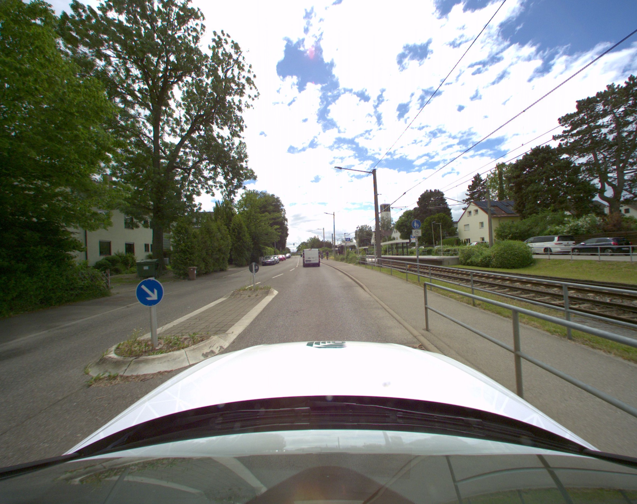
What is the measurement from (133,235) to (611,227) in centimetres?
4608

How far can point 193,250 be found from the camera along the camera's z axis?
17.9 m

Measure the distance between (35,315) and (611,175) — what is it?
60020 mm

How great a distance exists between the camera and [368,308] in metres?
6.36

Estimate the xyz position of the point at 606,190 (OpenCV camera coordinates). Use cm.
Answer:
(3744, -785, 3151)

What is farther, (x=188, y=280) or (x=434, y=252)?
(x=434, y=252)

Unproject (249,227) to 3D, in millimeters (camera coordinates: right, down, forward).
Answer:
(-12521, -3822, 40468)

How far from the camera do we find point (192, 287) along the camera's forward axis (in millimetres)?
13527

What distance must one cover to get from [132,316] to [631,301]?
1529 centimetres

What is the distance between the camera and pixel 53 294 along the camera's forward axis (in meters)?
8.17

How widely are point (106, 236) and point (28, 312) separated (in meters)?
17.9

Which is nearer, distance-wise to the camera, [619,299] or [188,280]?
[619,299]

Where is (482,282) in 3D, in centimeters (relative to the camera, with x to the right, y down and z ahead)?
(854, 168, 1278)

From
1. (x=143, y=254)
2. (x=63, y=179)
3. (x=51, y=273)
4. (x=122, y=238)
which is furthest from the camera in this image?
(x=143, y=254)

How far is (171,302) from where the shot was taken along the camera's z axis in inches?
344

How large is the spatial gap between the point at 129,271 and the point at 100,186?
57.6ft

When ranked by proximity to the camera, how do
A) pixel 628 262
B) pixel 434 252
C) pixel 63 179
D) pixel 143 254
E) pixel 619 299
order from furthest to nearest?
pixel 434 252
pixel 143 254
pixel 628 262
pixel 619 299
pixel 63 179

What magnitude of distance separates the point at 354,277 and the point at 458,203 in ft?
50.3

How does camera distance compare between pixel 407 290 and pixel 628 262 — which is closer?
pixel 407 290

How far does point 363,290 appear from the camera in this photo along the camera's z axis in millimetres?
9376

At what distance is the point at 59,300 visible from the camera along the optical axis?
8.60 metres

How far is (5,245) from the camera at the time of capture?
7.42 metres

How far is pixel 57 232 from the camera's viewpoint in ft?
28.8
